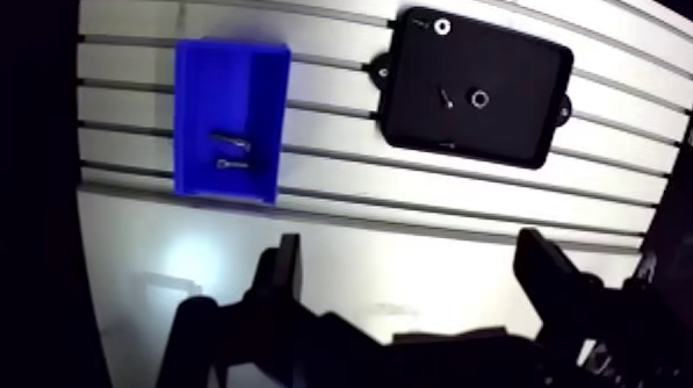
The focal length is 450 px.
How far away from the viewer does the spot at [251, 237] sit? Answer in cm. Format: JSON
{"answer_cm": 51}
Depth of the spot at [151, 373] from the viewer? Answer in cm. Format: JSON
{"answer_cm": 61}
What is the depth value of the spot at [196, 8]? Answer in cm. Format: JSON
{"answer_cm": 41}
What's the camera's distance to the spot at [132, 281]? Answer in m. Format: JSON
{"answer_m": 0.53}
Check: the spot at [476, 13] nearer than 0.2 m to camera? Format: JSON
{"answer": false}
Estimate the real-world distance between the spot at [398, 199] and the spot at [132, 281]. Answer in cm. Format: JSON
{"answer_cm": 36}
